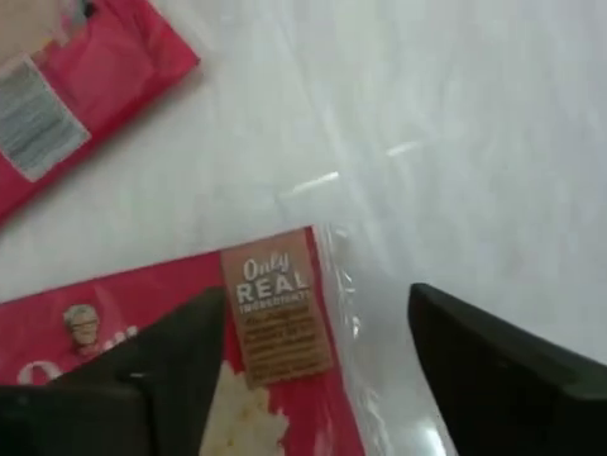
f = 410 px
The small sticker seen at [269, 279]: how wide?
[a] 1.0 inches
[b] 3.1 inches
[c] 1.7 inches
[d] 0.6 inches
[a] 1.0 inches
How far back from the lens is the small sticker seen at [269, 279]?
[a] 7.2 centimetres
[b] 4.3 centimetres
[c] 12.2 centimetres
[c] 12.2 centimetres
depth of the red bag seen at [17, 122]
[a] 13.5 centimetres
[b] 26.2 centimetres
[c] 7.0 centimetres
[a] 13.5 centimetres
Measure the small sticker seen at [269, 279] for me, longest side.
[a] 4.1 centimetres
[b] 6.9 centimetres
[a] 4.1 centimetres
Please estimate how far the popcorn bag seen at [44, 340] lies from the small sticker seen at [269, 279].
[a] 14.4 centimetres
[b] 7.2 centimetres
[b] 7.2 centimetres
